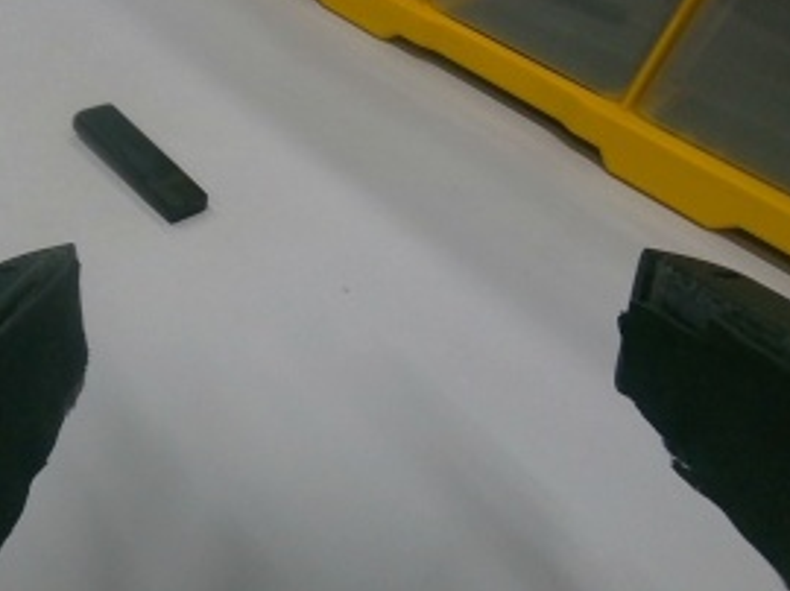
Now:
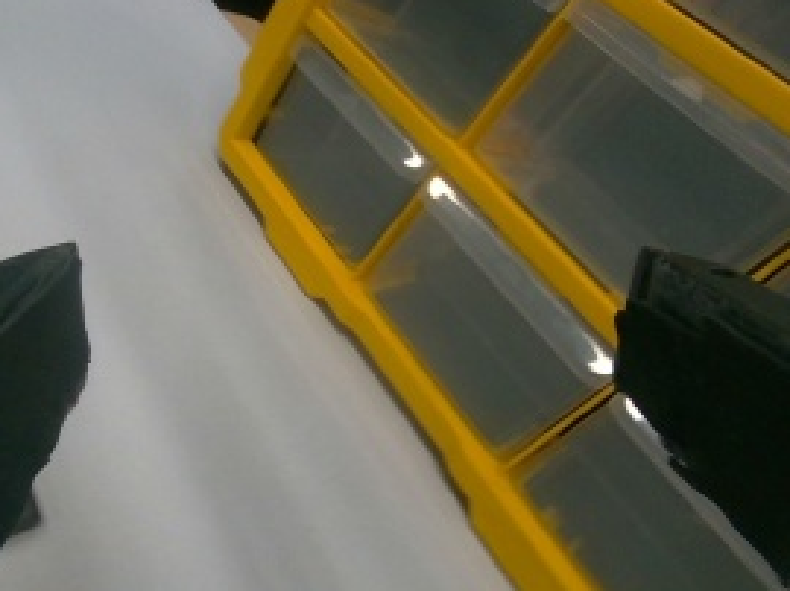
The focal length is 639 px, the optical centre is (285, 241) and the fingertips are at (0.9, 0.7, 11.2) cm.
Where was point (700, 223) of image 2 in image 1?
out of view
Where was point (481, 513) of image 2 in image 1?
[615, 154]
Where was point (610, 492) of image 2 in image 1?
[744, 68]
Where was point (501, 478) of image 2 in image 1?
[628, 113]
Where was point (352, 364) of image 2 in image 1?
[446, 81]
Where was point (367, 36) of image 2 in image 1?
out of view
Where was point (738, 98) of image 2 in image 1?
out of view
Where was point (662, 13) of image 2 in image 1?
out of view
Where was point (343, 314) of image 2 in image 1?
[422, 35]
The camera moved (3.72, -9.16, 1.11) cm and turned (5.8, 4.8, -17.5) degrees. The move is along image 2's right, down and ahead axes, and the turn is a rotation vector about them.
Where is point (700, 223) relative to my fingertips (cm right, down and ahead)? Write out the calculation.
Match in image 1: out of view, so can't triangulate
Depth ≈ 23.4 cm
Right of the camera ≈ 15.4 cm
Down from the camera ≈ -0.7 cm
From the fingertips = (right, down, depth) − fingertips = (15.4, -0.7, 23.4) − (0.9, 0.7, 11.2) = (14.5, -1.4, 12.2) cm
Would the fingertips close on that exact spot? no
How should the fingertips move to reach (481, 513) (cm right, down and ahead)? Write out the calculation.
Match in image 1: (615, 154)
Lens distortion: small
Without the rotation = (615, 154) rotated by (-5.8, -4.8, 17.5) degrees = (551, 311)
Disparity in y = 311 − 513 = -202 px
Pixels from centre = 311 − 241 = 70 px
Depth = (focal length × move down − pixels from centre × move ahead) / disparity = (639 × (-9.16) − 70 × 1.11) / (-202) = (-5853.24 − 77.7) / (-202) = -5930.94 / (-202) = 29.4 cm
Right of the camera = (x − centre x) × depth / focal length = (481 − 285) × 29.4 / 639 = 9.0 cm
Down from the camera = (y − centre y) × depth / focal length = (513 − 241) × 29.4 / 639 = 12.5 cm
From the fingertips = (right, down, depth) − fingertips = (9.0, 12.5, 29.4) − (0.9, 0.7, 11.2) = (8.1, 11.8, 18.2) cm
Would the fingertips close on that exact spot? no
